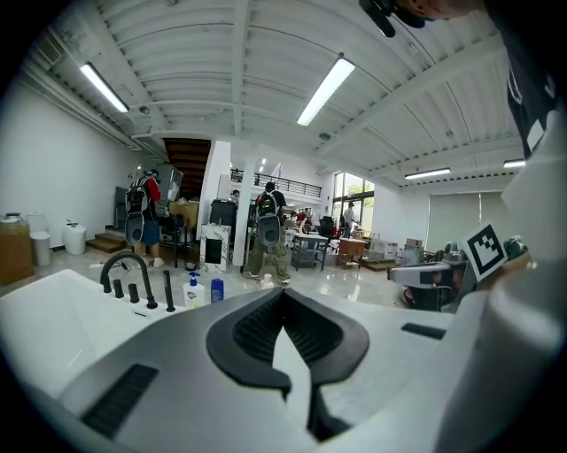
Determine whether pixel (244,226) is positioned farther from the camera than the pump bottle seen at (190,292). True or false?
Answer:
True.
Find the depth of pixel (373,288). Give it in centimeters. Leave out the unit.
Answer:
203.9
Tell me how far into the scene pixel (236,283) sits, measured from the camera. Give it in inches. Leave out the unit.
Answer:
74.3
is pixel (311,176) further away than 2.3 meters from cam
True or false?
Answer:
True.
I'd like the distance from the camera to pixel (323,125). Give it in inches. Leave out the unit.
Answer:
80.2
